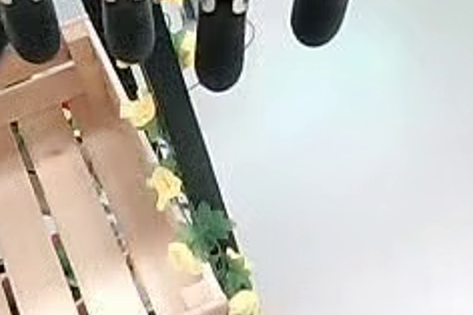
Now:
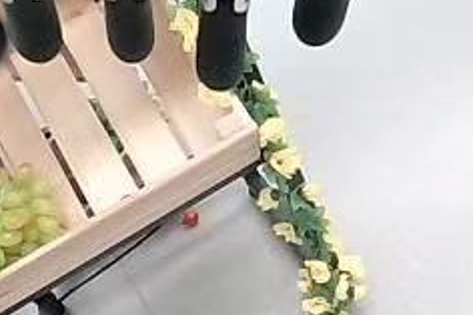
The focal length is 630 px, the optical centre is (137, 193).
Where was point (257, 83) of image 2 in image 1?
[232, 251]
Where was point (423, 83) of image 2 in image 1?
[400, 267]
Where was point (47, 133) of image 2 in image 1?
[0, 267]
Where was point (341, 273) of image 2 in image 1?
out of view
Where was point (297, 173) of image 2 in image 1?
out of view
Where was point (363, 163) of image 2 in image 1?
out of view
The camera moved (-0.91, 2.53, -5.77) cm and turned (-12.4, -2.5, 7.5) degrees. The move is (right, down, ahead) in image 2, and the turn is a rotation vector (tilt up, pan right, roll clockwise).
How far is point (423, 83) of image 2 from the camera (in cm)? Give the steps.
In image 1: (400, 267)
Lens distortion: small
Without the rotation = (400, 267) rotated by (12.4, 2.5, -7.5) degrees = (433, 93)
Shift in x = 433 - 423 = 10 px
Pixels from centre = 433 - 137 = 296 px
Depth = (focal length * move right - pixels from centre * move ahead) / shift = (630 * (-0.91) - 296 * (-5.77)) / 10 = (-573.3 - (-1707.92)) / 10 = 1134.62 / 10 = 113.5 cm
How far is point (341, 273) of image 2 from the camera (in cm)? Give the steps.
In image 1: out of view, so can't triangulate
Depth: about 88.7 cm
